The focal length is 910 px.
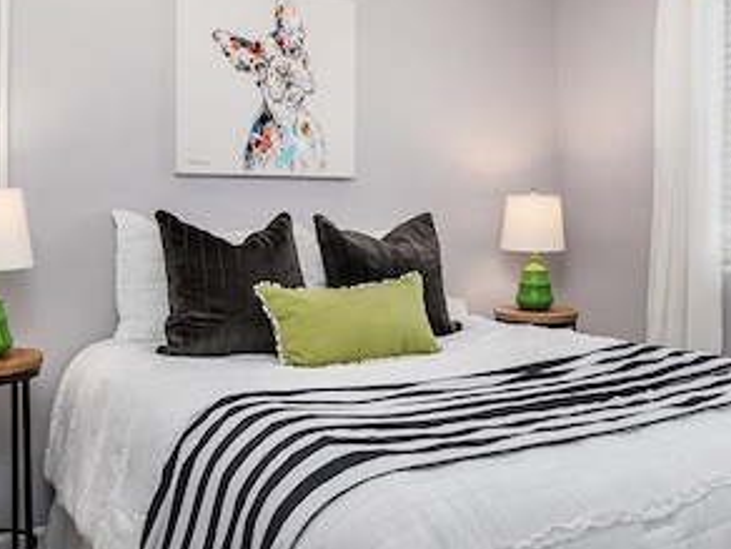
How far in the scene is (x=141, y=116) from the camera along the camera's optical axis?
343 centimetres

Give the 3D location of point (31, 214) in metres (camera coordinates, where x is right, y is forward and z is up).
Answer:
(-1.13, 3.26, 0.20)

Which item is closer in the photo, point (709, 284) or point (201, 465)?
point (201, 465)

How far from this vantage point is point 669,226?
367 centimetres

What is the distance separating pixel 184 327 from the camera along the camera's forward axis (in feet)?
9.70

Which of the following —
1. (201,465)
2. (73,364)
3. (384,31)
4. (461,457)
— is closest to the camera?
(461,457)

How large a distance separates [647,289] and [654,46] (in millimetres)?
1068

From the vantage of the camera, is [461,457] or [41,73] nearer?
[461,457]

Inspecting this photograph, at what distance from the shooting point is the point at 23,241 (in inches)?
114

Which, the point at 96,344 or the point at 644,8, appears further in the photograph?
the point at 644,8

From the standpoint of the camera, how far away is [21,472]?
320 cm

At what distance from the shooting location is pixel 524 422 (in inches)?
74.0

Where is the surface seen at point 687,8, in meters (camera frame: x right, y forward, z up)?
(1.32, 3.62, 1.09)

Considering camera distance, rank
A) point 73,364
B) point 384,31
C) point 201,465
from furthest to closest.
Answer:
point 384,31 → point 73,364 → point 201,465

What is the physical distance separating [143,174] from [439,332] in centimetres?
122

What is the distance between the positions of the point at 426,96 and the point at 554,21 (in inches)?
35.3

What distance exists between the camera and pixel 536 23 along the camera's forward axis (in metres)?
4.39

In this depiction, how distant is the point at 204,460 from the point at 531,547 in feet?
2.47

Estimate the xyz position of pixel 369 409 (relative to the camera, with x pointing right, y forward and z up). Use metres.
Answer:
(0.01, 2.05, -0.31)

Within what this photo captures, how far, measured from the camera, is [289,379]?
98.0 inches

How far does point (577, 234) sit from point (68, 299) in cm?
233

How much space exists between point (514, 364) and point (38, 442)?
1.73 metres

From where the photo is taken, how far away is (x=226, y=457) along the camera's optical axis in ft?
6.08
